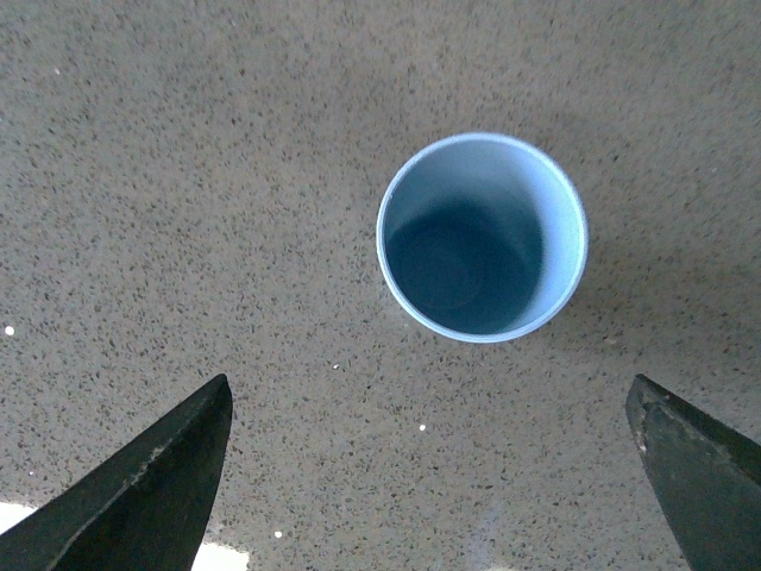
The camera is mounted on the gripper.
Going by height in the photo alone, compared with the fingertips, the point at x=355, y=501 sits lower.
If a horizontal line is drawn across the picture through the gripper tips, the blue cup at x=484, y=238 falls above it.
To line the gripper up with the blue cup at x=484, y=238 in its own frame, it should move 2.0 inches to the right and 1.5 inches down.
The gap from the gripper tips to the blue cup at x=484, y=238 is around 7.1 inches.
